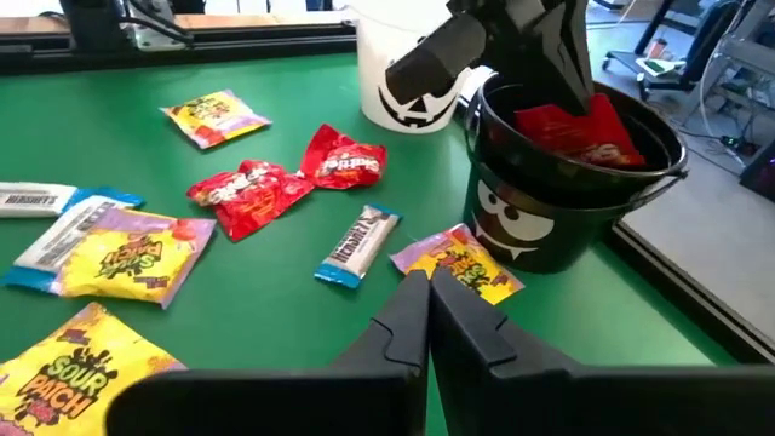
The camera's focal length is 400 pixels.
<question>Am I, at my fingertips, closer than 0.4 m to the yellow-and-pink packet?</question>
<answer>yes</answer>
